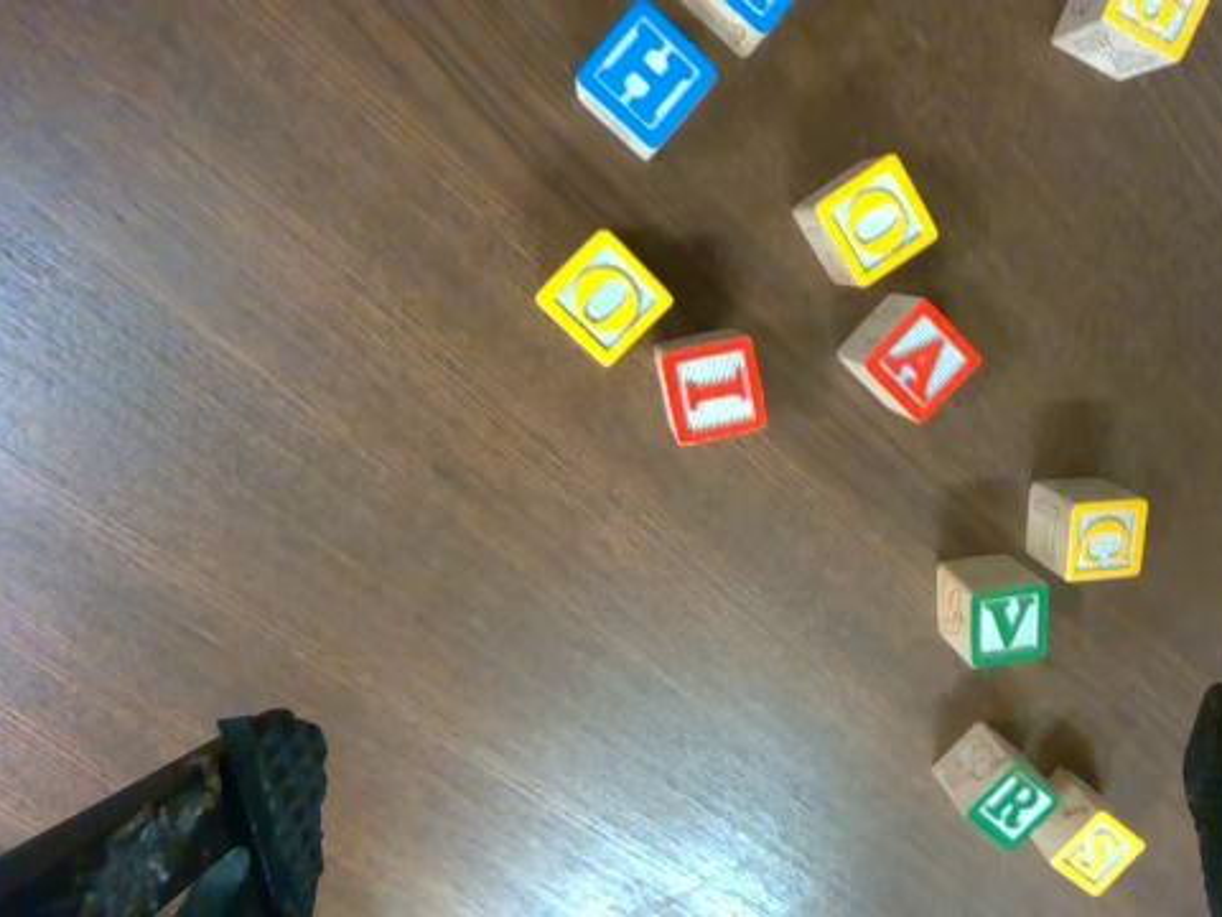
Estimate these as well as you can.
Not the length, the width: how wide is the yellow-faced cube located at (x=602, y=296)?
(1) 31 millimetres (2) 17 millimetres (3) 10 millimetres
1
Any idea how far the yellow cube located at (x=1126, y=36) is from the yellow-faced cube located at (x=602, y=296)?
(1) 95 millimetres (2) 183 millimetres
2
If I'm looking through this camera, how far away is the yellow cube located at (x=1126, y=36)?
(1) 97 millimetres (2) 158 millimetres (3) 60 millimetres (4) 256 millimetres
4
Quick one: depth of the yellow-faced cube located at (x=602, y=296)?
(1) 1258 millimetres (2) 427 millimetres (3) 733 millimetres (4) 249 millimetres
4
